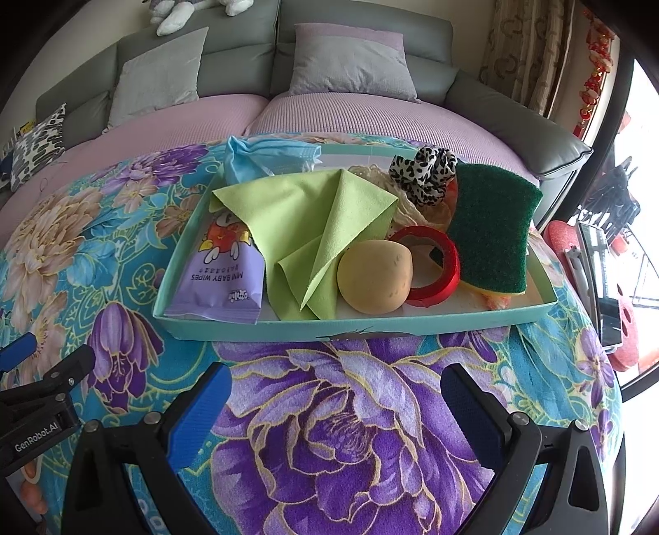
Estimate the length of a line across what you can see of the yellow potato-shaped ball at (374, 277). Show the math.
True span ≈ 4.8 cm
Opposite edges: (337, 277), (412, 277)
Span in the image = 412 - 337 = 75 px
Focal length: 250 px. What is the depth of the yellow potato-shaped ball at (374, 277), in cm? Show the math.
Depth = focal length * true span / span in the image = 250 * 4.8 / 75 = 16.0 cm
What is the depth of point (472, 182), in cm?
15.8
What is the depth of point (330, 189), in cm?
17.3
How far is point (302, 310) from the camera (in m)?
0.162
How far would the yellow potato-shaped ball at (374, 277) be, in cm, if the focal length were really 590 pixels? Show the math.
Depth = focal length * true span / span in the image = 590 * 4.8 / 75 = 37.8 cm
